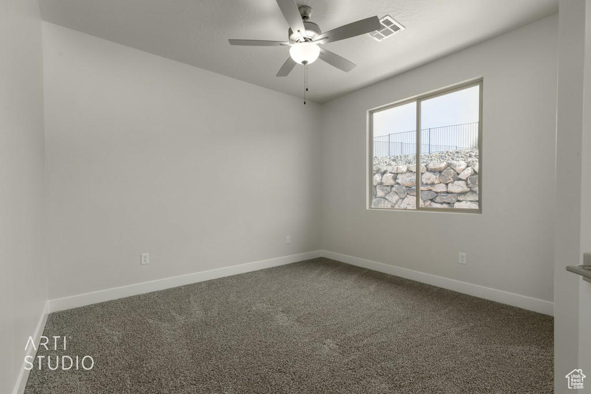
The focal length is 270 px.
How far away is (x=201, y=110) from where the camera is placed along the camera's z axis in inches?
132

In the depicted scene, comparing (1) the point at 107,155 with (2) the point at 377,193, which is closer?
(1) the point at 107,155

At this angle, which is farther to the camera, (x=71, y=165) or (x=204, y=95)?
(x=204, y=95)

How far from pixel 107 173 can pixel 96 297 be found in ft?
4.01

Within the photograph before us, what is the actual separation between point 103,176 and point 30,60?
1.10 meters

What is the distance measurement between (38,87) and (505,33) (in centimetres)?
414

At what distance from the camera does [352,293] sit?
9.62 ft

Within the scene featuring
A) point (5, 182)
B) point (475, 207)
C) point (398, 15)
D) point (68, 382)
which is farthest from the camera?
point (475, 207)

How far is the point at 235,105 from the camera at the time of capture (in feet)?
12.0

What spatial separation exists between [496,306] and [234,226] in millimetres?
2996

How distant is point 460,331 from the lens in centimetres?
207

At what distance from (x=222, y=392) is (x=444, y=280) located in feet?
8.70

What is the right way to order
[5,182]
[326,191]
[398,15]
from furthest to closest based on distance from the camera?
1. [326,191]
2. [398,15]
3. [5,182]

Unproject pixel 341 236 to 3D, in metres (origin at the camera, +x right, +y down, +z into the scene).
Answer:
(0.74, 0.63, 4.34)

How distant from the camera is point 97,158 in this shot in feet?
8.77

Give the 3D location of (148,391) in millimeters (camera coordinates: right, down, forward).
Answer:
(-778, 1034, 1438)

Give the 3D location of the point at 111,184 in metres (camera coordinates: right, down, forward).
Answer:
(-1.87, -0.13, 2.75)

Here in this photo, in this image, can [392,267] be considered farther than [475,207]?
Yes

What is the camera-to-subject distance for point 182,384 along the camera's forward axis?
4.91 ft

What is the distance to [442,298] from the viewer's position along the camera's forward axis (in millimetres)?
2756

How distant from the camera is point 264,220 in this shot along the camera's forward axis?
3957mm

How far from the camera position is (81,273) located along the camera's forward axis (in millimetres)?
2578

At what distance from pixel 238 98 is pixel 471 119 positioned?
111 inches
